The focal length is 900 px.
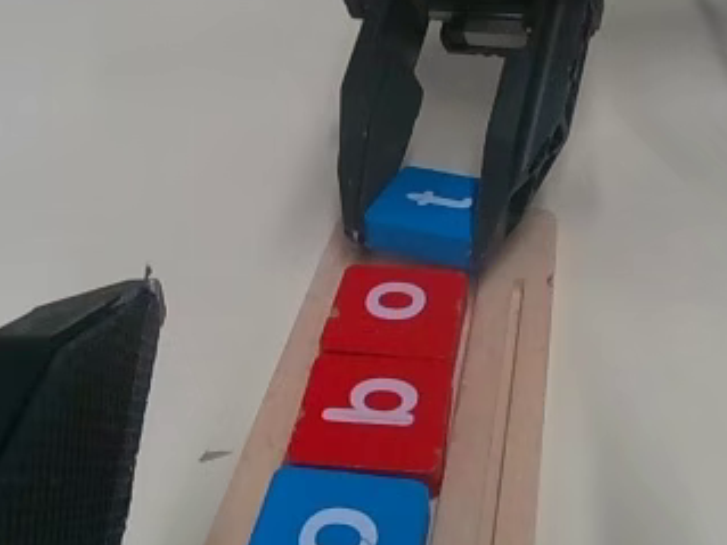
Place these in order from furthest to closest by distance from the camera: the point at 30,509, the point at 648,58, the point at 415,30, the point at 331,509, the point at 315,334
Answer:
the point at 648,58 → the point at 415,30 → the point at 315,334 → the point at 331,509 → the point at 30,509

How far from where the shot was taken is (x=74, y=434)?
0.078 m

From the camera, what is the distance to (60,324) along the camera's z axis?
0.083 metres

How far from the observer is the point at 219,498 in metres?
0.178

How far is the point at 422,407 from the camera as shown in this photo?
0.173 meters

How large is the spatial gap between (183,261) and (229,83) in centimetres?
10.2

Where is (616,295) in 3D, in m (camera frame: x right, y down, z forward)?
(0.061, 0.005, 0.213)

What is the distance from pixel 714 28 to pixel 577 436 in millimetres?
211

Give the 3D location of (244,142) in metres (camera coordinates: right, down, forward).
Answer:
(-0.037, -0.041, 0.283)

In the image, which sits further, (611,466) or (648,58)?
(648,58)

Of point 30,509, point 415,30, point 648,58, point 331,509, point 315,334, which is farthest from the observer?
point 648,58

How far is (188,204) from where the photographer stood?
0.258m

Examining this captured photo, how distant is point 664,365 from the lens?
0.194 meters

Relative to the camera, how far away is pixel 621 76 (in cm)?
30.2

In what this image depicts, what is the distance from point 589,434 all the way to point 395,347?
0.043m

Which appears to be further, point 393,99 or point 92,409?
point 393,99

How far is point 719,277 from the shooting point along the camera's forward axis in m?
0.215

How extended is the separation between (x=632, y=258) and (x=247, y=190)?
0.359ft

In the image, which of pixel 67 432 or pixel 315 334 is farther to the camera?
pixel 315 334

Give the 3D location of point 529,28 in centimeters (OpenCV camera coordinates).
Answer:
(4.4, -6.5, 23.3)

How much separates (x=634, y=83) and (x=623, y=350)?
132 mm

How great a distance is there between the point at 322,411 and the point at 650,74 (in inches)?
7.52

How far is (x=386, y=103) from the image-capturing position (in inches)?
8.96
